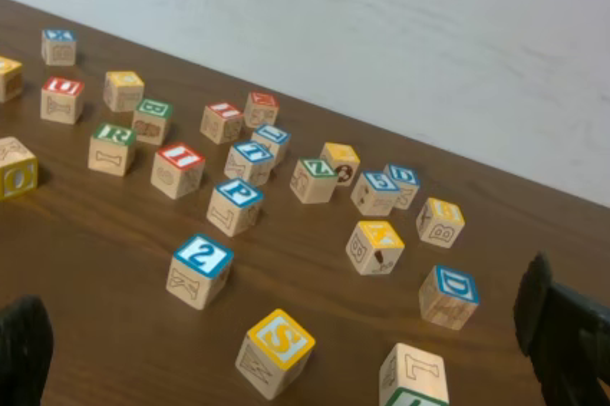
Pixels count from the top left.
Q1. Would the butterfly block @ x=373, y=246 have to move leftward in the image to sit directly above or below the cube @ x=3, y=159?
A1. yes

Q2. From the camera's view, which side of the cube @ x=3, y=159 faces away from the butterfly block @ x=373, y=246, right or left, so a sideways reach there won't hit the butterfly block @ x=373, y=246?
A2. left

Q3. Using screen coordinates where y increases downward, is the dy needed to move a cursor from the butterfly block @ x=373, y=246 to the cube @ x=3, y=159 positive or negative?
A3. negative

